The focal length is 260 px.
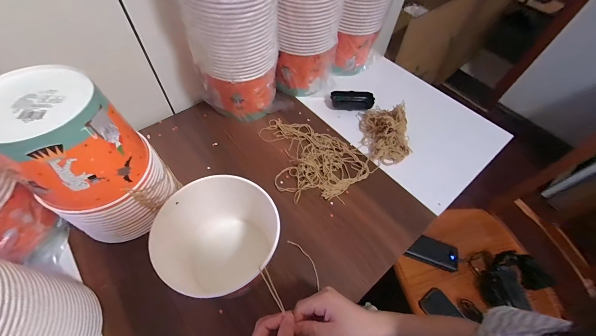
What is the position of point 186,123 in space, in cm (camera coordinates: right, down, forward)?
(-26.9, -10.7, 62.4)

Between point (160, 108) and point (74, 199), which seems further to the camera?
point (160, 108)

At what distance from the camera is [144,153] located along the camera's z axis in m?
0.42

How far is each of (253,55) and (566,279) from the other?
42.58 inches

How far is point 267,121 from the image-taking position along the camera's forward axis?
2.097 feet

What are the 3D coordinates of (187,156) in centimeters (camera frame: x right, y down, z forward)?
(-24.3, -2.4, 57.0)

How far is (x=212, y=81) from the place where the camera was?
53.8 cm

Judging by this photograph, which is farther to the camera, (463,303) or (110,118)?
(463,303)

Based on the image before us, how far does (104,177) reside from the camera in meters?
0.35

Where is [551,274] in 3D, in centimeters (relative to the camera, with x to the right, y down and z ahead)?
(78.1, 32.8, 79.8)

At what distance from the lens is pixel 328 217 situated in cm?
50.8

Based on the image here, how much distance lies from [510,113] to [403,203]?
8.067 feet

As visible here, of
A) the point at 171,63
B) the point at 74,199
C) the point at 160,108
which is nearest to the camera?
the point at 74,199

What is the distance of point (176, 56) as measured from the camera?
552 mm

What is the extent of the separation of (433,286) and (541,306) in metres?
0.30

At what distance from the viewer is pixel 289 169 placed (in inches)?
21.97

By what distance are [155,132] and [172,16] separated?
0.26 metres

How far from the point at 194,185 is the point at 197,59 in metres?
0.26

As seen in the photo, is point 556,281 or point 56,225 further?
point 556,281

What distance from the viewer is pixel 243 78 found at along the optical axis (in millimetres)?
501

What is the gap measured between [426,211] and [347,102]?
332mm

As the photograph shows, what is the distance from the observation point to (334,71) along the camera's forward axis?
2.400 feet

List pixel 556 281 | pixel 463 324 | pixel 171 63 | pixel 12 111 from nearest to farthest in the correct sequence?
pixel 12 111 < pixel 463 324 < pixel 171 63 < pixel 556 281
